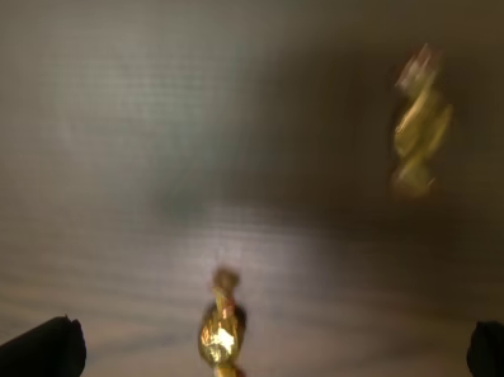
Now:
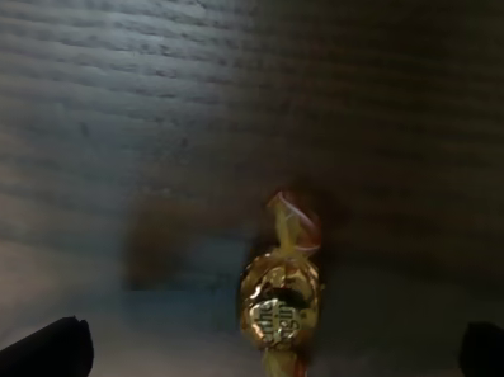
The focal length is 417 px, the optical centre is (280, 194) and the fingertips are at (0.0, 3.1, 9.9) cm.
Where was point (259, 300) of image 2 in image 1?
[208, 340]
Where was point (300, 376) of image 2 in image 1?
out of view
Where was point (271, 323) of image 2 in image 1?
[215, 352]
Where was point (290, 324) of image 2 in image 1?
[224, 352]
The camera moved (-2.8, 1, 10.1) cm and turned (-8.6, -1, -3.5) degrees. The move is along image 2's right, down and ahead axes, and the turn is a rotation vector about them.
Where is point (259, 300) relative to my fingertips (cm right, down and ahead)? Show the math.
Same point in image 1: (208, 340)
Lens distortion: small
Corrected for the turn = (208, 340) rotated by (8.6, 1, 3.5) degrees = (212, 268)
Shift in x = 212 - 259 = -47 px
Pixels from centre = 212 - 280 = -68 px
Depth = (focal length * move right - pixels from centre * move ahead) / shift = (417 * (-2.8) - (-68) * 10.1) / (-47) = (-1167.6 - (-686.8)) / (-47) = -480.8 / (-47) = 10.2 cm
Right of the camera = (x - centre x) * depth / focal length = (259 - 280) * 10.2 / 417 = -0.5 cm
Down from the camera = (y - centre y) * depth / focal length = (300 - 194) * 10.2 / 417 = 2.6 cm
From the fingertips = (right, down, depth) - fingertips = (-0.5, 2.6, 10.2) - (0.0, 3.1, 9.9) = (-0.5, -0.5, 0.3) cm
Between the fingers? maybe
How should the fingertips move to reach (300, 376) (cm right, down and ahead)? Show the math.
Same point in image 1: out of view, so can't triangulate
Estimated depth: about 10.3 cm
Right of the camera = (x - centre x) * depth / focal length = (300 - 280) * 10.3 / 417 = 0.5 cm
Down from the camera = (y - centre y) * depth / focal length = (376 - 194) * 10.3 / 417 = 4.5 cm
From the fingertips = (right, down, depth) - fingertips = (0.5, 4.5, 10.3) - (0.0, 3.1, 9.9) = (0.5, 1.4, 0.4) cm
Between the fingers? maybe
